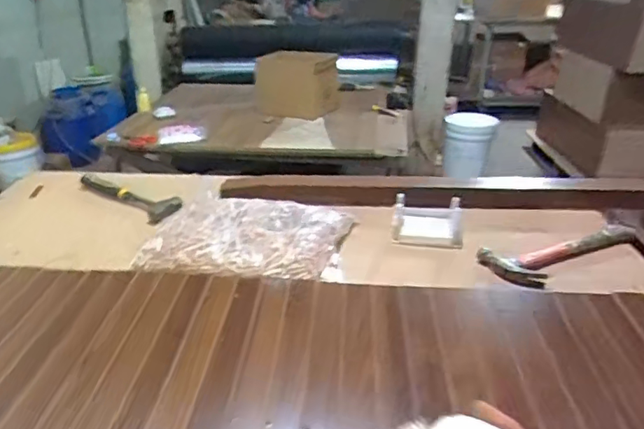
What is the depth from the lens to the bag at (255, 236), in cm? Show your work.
Opposite edges: (155, 230), (342, 242)
Actual size across the line of sight ~ 31.9 cm
Apparent size = sqrt((342 - 155)**2 + (242 - 230)**2) = 187 px
Focal length ~ 520 px
Distance = focal length * actual size / apparent size = 520 * 31.9 / 187 = 88.7 cm
